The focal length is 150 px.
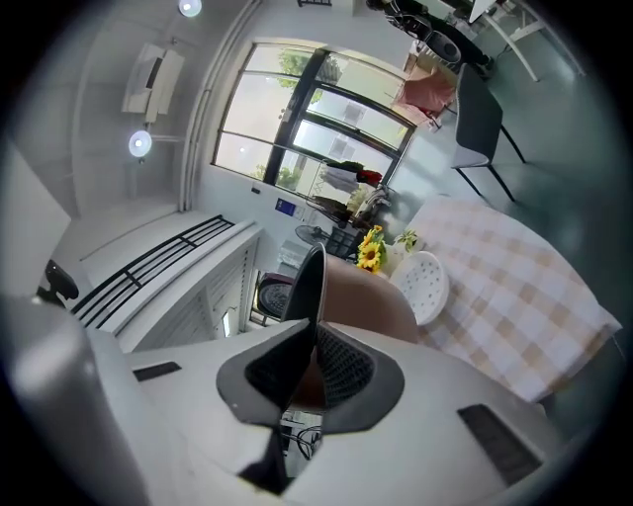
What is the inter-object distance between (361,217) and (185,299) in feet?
10.79

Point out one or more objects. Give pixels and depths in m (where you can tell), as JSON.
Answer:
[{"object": "white perforated steamer tray", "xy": [420, 286], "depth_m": 0.379}, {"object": "pot", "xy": [365, 306]}]

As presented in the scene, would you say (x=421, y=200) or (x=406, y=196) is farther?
(x=406, y=196)

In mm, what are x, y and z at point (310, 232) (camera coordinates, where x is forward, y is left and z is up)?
(2797, 114, 336)

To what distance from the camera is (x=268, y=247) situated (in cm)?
387.5

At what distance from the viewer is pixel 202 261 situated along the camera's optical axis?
6.740ft

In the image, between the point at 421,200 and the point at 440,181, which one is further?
the point at 421,200

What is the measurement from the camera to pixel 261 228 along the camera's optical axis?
3.58 m

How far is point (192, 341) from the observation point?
231.7 centimetres

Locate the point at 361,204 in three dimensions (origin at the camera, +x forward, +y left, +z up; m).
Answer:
(3.143, -1.000, 1.026)

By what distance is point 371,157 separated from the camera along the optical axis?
2.78 m

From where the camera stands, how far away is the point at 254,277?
4562 millimetres

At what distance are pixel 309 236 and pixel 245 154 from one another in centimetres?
259.8

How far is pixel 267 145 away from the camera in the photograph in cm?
293.5

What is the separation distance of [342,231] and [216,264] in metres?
2.60

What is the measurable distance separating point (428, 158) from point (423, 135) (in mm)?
754

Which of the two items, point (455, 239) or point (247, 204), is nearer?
point (455, 239)

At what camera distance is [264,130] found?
2.78 metres
